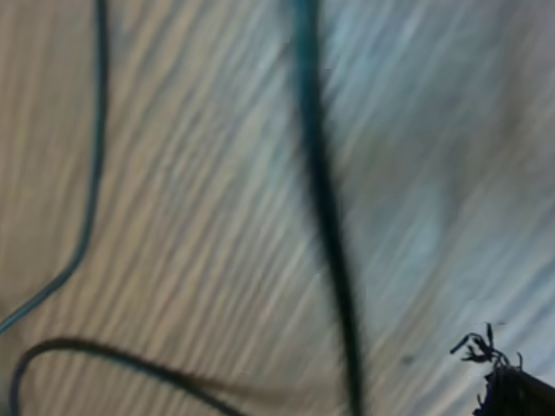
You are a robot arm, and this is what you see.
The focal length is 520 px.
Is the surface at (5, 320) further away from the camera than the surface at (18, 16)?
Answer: yes
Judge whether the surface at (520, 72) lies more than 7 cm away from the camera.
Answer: yes
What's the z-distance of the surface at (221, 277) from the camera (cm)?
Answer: 20.0 cm
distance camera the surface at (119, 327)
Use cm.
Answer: 22.9 cm
